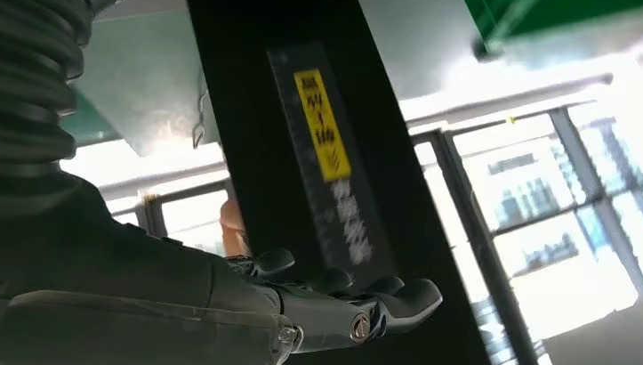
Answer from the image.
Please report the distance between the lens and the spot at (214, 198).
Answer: About 243.5 cm.
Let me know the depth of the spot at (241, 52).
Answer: That's 31.2 cm.
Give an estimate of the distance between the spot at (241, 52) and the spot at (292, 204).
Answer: roughly 13.1 cm
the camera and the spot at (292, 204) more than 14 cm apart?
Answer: yes
